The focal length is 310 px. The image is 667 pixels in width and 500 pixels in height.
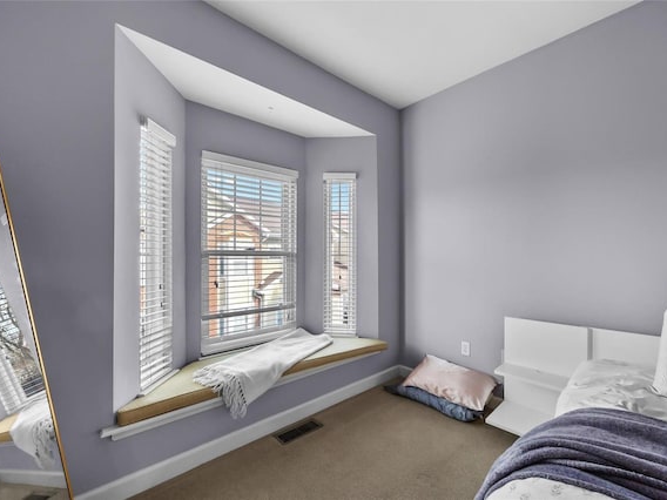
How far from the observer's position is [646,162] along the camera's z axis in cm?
196

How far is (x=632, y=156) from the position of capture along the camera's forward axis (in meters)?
2.01

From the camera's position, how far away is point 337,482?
5.79ft

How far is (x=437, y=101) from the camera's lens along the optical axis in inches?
119

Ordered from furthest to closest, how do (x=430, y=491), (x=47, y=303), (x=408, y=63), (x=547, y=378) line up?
(x=408, y=63) → (x=547, y=378) → (x=430, y=491) → (x=47, y=303)

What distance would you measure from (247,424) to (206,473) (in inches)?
14.1

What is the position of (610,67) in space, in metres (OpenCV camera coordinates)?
(1.83, -1.21, 2.09)

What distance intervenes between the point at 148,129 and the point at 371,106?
2.04 metres

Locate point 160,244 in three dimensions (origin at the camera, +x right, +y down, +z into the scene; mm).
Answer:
(-1195, -36, 2059)

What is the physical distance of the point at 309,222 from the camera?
3144mm

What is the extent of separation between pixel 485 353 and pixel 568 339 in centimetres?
65

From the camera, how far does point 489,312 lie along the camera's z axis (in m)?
2.65

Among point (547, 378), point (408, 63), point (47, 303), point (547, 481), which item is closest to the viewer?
point (547, 481)

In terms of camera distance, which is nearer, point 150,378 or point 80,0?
point 80,0

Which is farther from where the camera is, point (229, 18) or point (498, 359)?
point (498, 359)

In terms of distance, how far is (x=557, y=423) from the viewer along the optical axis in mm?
1203

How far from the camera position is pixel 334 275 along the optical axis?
313cm

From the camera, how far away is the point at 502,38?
228cm

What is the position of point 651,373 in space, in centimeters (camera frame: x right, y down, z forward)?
(161, 63, 161)

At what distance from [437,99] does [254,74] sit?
1.83 meters

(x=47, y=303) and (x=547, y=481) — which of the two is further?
(x=47, y=303)

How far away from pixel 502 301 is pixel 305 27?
2.57 meters

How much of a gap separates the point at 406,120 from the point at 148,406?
3306 millimetres
